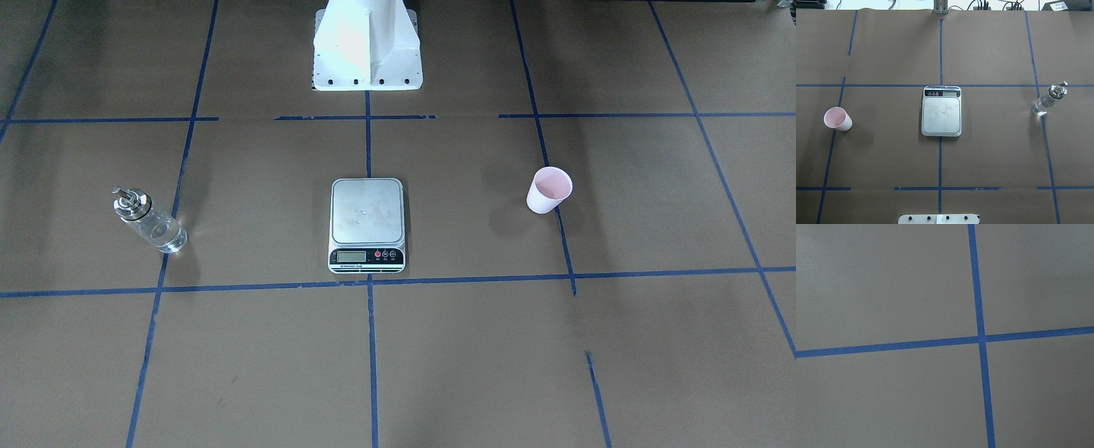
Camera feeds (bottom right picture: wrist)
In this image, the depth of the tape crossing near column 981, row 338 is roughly 37 cm.
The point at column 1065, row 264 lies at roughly 37 cm from the camera.
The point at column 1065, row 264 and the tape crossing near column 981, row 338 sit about 16 cm from each other.
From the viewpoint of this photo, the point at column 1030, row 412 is 36 cm away.
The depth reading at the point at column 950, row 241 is 38 cm.
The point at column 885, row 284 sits 38 cm from the camera.
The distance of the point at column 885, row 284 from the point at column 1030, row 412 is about 28 cm.
